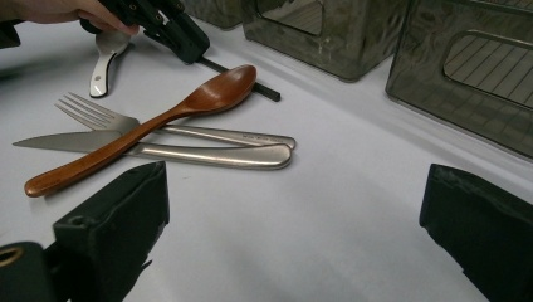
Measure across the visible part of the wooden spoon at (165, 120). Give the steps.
Physical size ≈ 17.7 cm
Edge pixels: (25, 191), (256, 76)
Size in pixels = √((256 - 25)² + (191 - 76)²) = 258 px
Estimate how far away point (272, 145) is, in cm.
18.6
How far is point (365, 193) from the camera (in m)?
0.159
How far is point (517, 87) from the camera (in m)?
0.203
